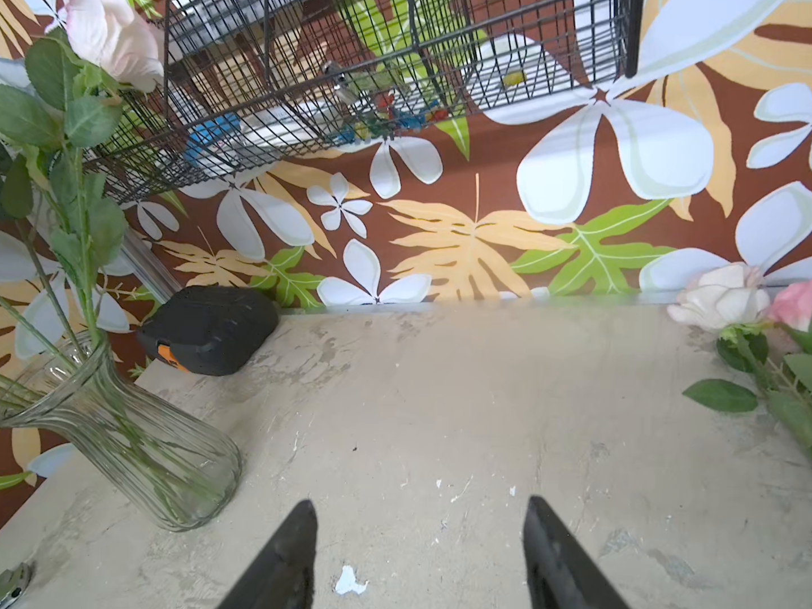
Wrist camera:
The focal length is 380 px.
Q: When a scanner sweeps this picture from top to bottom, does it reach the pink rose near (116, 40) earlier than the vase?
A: Yes.
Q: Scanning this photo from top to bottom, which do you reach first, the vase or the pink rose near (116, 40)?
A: The pink rose.
